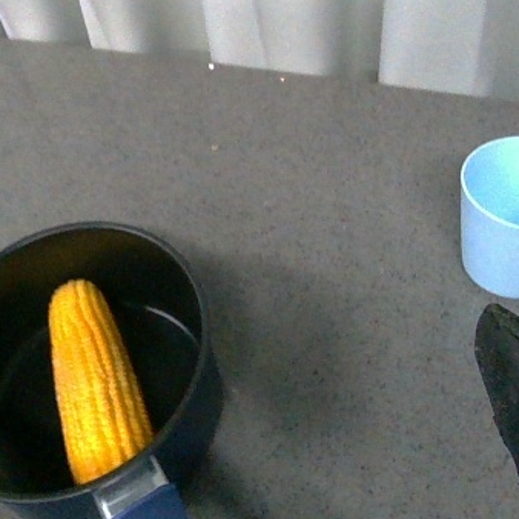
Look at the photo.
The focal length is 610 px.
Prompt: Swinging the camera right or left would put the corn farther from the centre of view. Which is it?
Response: right

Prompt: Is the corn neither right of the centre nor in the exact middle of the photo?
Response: yes

